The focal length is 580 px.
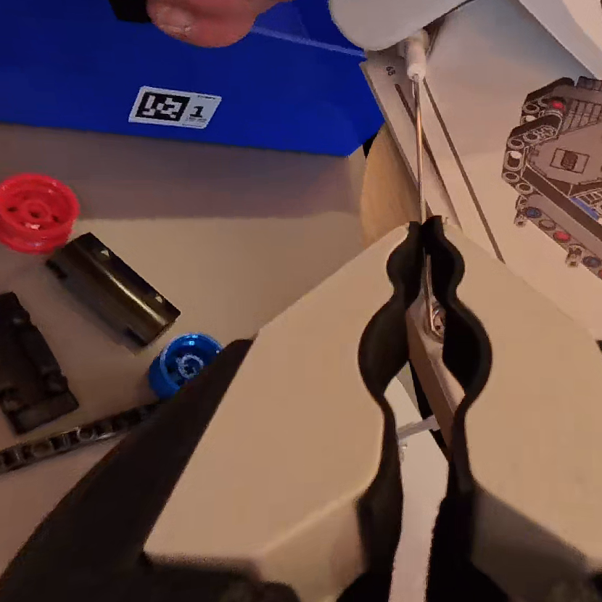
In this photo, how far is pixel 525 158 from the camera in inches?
5.82

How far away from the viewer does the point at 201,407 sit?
87 mm

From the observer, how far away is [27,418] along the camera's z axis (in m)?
0.261

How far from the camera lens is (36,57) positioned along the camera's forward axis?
0.269m

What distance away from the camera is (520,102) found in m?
0.152

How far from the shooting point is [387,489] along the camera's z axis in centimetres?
7.4

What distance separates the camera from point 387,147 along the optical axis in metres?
0.174

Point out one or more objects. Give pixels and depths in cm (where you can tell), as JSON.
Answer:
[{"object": "thin metal wire", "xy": [418, 146]}, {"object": "red wheel", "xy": [34, 212], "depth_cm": 29.3}, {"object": "small blue wheel", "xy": [183, 363]}, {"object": "table", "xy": [221, 214], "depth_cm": 34.9}, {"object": "blue bin", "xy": [32, 48], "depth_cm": 26.4}]

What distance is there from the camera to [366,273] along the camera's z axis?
0.110m
